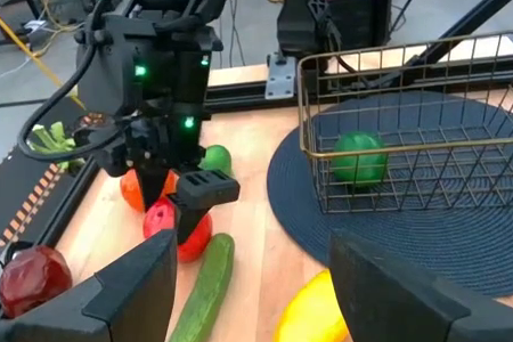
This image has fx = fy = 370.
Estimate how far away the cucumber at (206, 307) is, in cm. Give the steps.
Real size ≈ 3.3 cm
Edges: (187, 300), (217, 312)
Size in the image = sqrt((217 - 187)^2 + (312 - 300)^2) = 32 px
Depth = focal length * real size / size in the image = 370 * 3.3 / 32 = 38.2 cm
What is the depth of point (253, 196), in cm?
51.9
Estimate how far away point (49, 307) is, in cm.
6.3
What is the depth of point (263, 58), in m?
2.79
